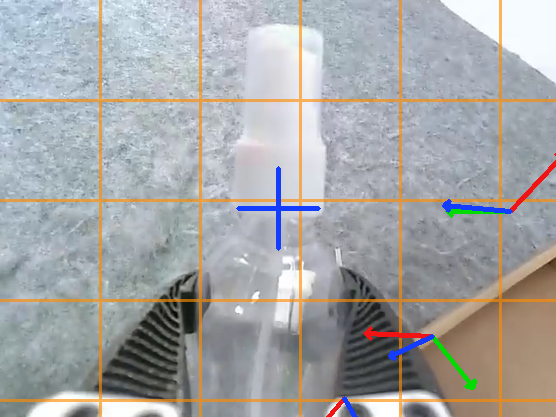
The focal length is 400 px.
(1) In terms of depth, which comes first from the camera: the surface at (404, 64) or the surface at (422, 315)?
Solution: The surface at (422, 315)
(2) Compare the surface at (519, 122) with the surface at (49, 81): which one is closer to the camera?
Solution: The surface at (49, 81)
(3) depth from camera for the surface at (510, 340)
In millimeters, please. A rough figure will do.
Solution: About 230 millimetres
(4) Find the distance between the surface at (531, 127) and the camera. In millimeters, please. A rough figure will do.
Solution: About 335 millimetres
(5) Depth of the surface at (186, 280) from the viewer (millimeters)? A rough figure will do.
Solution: About 122 millimetres
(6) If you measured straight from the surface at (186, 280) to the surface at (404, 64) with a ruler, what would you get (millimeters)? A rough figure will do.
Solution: About 311 millimetres
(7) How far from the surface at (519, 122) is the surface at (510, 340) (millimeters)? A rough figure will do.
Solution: About 198 millimetres
